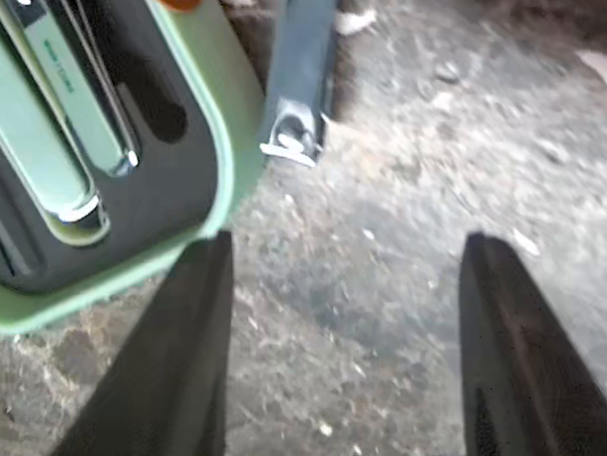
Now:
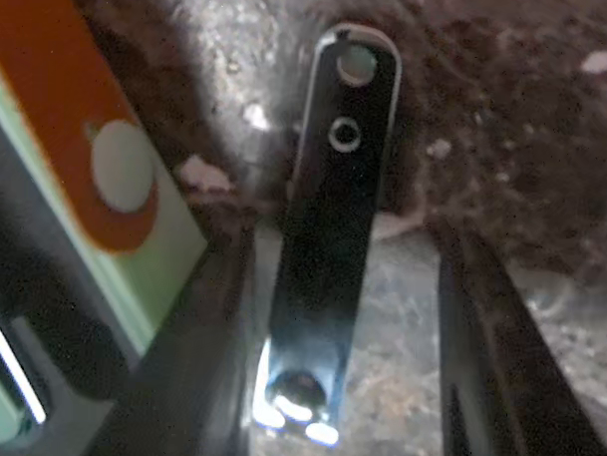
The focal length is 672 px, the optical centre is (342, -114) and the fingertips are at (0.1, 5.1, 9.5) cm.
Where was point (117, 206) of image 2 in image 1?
out of view
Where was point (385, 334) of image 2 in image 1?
[358, 112]
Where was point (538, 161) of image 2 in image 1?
out of view
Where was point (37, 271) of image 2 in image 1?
[134, 63]
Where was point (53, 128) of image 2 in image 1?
out of view
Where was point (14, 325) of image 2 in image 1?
[119, 88]
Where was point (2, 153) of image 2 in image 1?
out of view
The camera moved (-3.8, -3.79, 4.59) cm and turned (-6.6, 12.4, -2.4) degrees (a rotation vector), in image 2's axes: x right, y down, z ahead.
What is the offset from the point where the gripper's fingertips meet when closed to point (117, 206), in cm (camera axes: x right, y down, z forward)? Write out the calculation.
Same point in image 1: out of view, so can't triangulate
Estimated depth ≈ 8.9 cm
Right of the camera ≈ -3.0 cm
Down from the camera ≈ 4.0 cm
From the fingertips = (right, down, depth) - fingertips = (-3.0, 4.0, 8.9) - (0.1, 5.1, 9.5) = (-3.1, -1.1, -0.6) cm
Between the fingers? maybe
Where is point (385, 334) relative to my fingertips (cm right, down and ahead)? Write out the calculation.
Same point in image 1: (358, 112)
Lens distortion: small
Without the rotation = (358, 112) rotated by (6.6, -12.4, 2.4) degrees = (205, 29)
Parallax in y = 29 - 334 = -305 px
Pixels from centre = 29 - (-114) = 143 px
Depth = (focal length × move down - pixels from centre × move ahead) / parallax = (672 × (-3.79) - 143 × 4.59) / (-305) = (-2546.88 - 656.37) / (-305) = -3203.25 / (-305) = 10.5 cm
Right of the camera ≈ 0.7 cm
Down from the camera ≈ 6.5 cm
From the fingertips = (right, down, depth) - fingertips = (0.7, 6.5, 10.5) - (0.1, 5.1, 9.5) = (0.6, 1.4, 1.0) cm
Between the fingers? maybe
